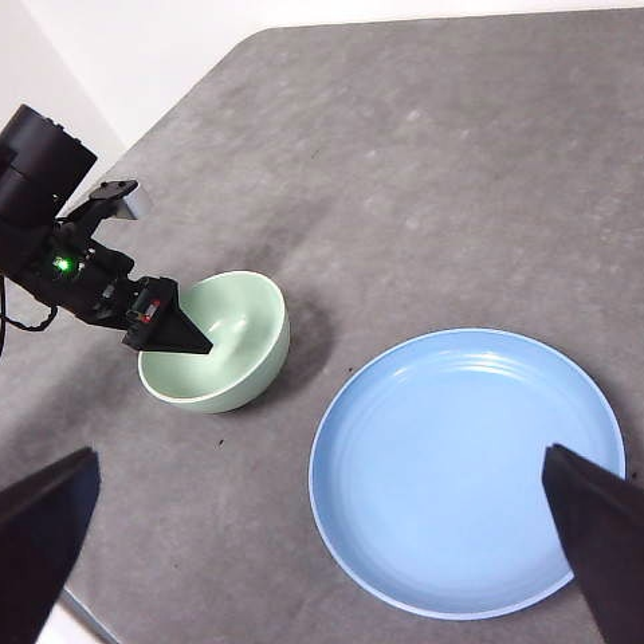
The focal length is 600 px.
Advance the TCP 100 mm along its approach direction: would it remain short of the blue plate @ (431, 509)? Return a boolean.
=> true
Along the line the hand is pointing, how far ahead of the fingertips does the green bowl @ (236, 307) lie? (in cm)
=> 42.3 cm
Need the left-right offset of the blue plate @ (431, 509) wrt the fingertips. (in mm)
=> 71 mm to the right
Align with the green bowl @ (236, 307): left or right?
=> left
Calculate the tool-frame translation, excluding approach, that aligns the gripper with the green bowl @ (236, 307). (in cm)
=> 7.8 cm to the left; 12.0 cm down
